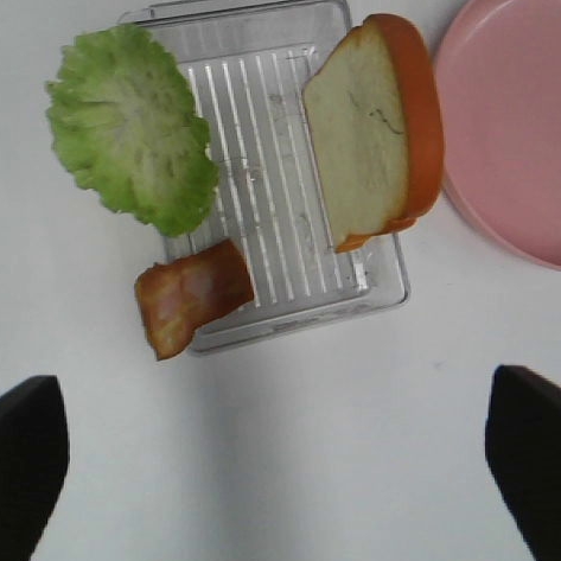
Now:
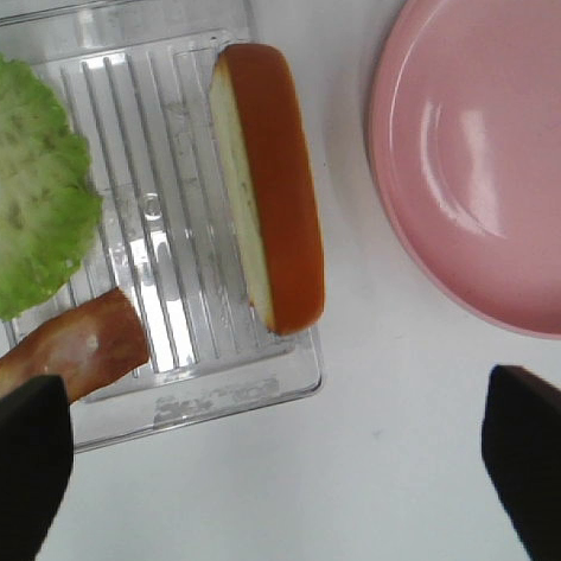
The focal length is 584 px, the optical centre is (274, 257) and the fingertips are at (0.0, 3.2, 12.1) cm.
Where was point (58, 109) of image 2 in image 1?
[191, 96]
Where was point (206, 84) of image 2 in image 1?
[302, 81]
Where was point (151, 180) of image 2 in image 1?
[255, 155]
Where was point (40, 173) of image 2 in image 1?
[183, 139]
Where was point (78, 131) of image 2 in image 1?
[201, 116]
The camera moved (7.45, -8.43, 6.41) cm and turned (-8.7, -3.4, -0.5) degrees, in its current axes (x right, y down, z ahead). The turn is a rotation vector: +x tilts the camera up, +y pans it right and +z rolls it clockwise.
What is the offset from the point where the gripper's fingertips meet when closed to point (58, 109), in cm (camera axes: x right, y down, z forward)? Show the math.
Match in image 1: (191, 96)
Lens distortion: small
With the camera's turn undone = (191, 96) rotated by (8.7, 3.4, 0.5) degrees = (224, -4)
Disparity in x = 224 - 58 = 166 px
Pixels from centre = 224 - 274 = -50 px
Depth = (focal length * move right - pixels from centre * move ahead) / disparity = (584 * 7.45 - (-50) * 6.41) / 166 = (4350.8 - (-320.5)) / 166 = 4671.3 / 166 = 28.1 cm
Right of the camera = (x - centre x) * depth / focal length = (58 - 274) * 28.1 / 584 = -10.4 cm
Down from the camera = (y - centre y) * depth / focal length = (109 - 257) * 28.1 / 584 = -7.1 cm
From the fingertips = (right, down, depth) - fingertips = (-10.4, -7.1, 28.1) - (0.0, 3.2, 12.1) = (-10.4, -10.3, 16.0) cm
Would the fingertips close on that exact spot? no
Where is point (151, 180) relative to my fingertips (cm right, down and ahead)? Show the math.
Match in image 1: (255, 155)
Lens distortion: small
With the camera's turn undone = (255, 155) rotated by (8.7, 3.4, 0.5) degrees = (291, 60)
Disparity in x = 291 - 151 = 140 px
Pixels from centre = 291 - 274 = 17 px
Depth = (focal length * move right - pixels from centre * move ahead) / disparity = (584 * 7.45 - 17 * 6.41) / 140 = (4350.8 - 108.97) / 140 = 4241.83 / 140 = 30.3 cm
Right of the camera = (x - centre x) * depth / focal length = (151 - 274) * 30.3 / 584 = -6.4 cm
Down from the camera = (y - centre y) * depth / focal length = (180 - 257) * 30.3 / 584 = -4.0 cm
From the fingertips = (right, down, depth) - fingertips = (-6.4, -4.0, 30.3) - (0.0, 3.2, 12.1) = (-6.4, -7.2, 18.2) cm
Would the fingertips close on that exact spot? no
